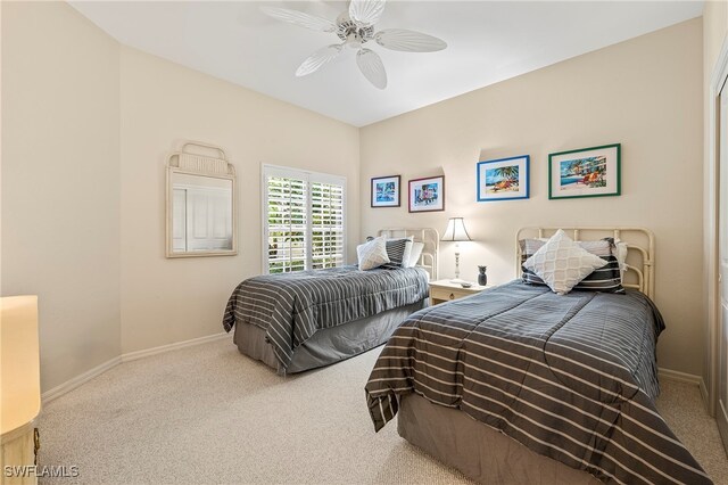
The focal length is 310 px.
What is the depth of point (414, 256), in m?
4.016
